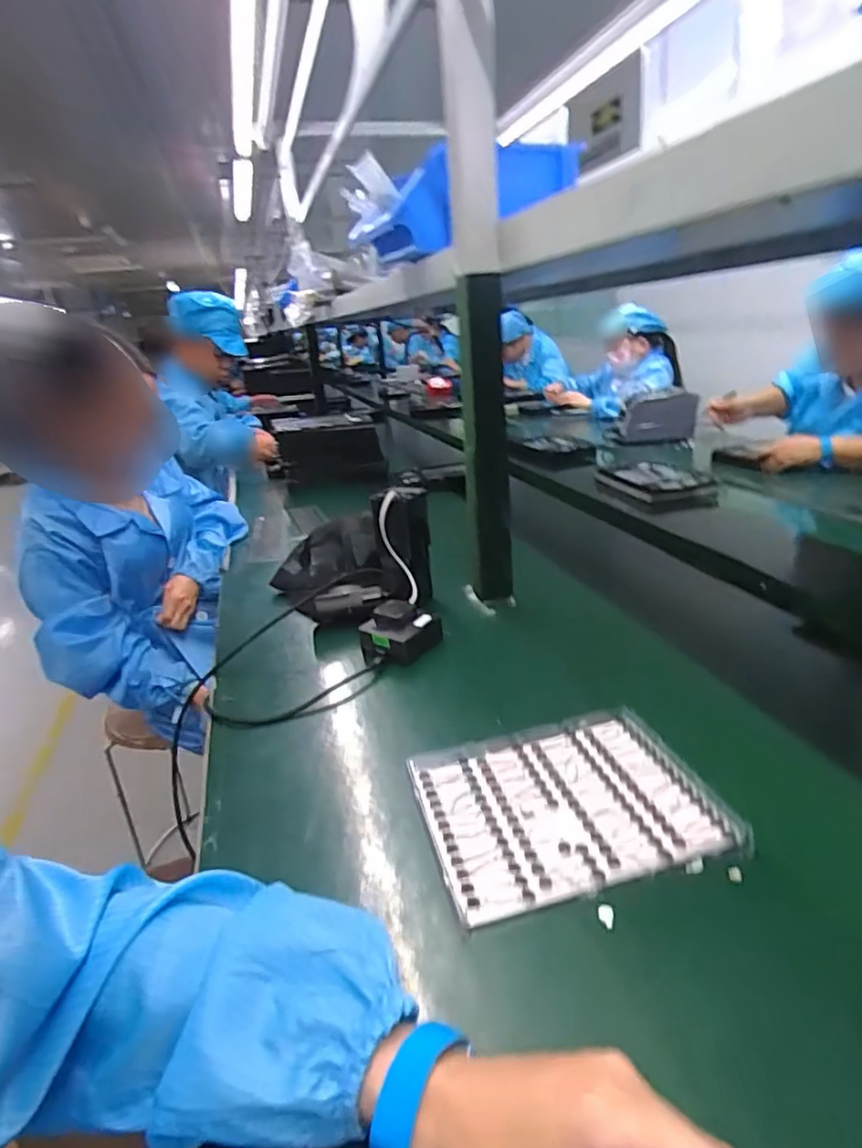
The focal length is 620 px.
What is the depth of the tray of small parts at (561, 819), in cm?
48.6
